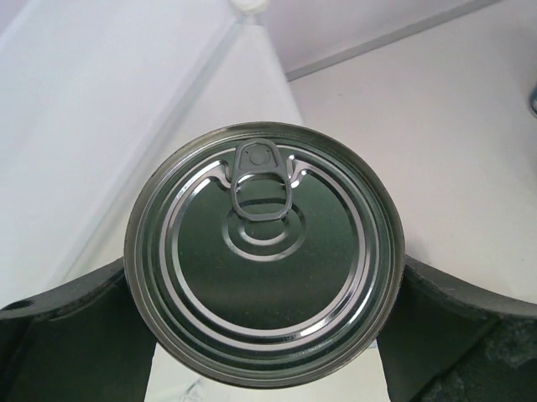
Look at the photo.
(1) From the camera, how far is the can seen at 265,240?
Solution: 9.5 centimeters
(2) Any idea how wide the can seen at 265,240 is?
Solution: 8.0 centimeters
